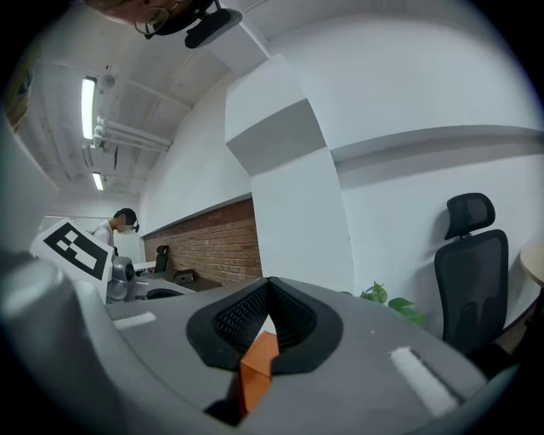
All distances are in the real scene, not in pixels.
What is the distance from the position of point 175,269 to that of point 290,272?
6.916ft

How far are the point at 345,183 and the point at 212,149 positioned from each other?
41.96 inches

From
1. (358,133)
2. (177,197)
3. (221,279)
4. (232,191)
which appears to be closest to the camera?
(358,133)

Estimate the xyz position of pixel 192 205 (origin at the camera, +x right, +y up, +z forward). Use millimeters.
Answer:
(-762, 78, 1104)

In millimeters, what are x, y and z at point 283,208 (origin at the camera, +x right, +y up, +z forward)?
(49, 21, 560)

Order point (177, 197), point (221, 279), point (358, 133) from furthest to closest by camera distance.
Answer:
point (177, 197) → point (221, 279) → point (358, 133)

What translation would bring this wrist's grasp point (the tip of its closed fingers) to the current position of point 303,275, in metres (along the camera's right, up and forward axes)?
(0.139, -0.209, 0.389)

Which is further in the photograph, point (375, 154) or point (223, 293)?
point (375, 154)

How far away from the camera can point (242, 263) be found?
93.8 centimetres

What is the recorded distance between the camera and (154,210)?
202.9cm

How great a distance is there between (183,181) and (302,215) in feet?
4.684

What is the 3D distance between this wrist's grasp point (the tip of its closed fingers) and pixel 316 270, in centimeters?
44.4

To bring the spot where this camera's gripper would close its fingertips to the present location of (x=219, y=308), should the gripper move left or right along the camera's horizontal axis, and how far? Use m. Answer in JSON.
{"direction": "left", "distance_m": 0.021}

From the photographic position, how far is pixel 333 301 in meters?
0.062

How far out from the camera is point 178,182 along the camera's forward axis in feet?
4.412

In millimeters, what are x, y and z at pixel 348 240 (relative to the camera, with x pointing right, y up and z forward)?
(277, -100, 417)

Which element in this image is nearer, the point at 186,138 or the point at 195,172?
the point at 195,172

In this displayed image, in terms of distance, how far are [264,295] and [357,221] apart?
623 millimetres

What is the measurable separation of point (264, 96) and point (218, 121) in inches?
31.92

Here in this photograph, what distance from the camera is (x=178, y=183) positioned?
4.449 ft

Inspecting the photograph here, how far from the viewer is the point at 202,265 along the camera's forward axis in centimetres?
123.2

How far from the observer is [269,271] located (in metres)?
0.585

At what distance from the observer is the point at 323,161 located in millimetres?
475

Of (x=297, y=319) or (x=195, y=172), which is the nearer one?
(x=297, y=319)

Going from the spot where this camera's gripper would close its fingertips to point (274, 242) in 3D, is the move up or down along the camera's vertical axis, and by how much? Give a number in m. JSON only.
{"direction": "down", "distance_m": 0.081}

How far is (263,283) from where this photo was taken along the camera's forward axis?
0.312ft

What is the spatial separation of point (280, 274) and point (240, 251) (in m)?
0.493
